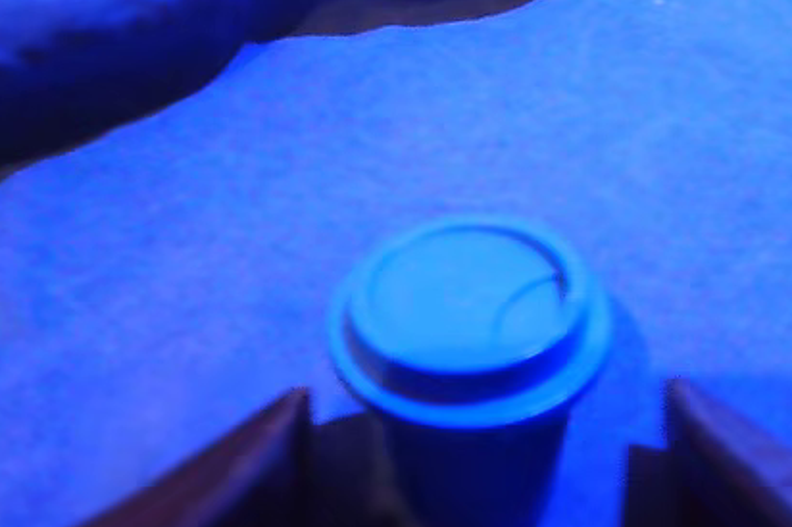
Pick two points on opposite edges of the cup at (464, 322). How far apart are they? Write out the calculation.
Actual size ≈ 4.1 cm
Edge pixels: (416, 229), (550, 484)
Size in pixels = √((550 - 416)² + (484 - 229)²) = 288 px
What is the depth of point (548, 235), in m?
0.117
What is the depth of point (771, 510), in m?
0.089
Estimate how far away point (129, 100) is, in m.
0.195
